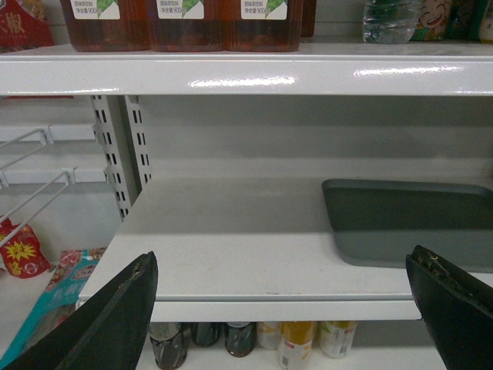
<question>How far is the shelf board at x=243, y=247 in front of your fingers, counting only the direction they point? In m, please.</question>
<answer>Roughly 0.301 m</answer>
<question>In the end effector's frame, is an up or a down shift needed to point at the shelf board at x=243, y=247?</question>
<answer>Down</answer>
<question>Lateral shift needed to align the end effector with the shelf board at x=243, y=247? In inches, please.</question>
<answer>Left 0.9 in</answer>
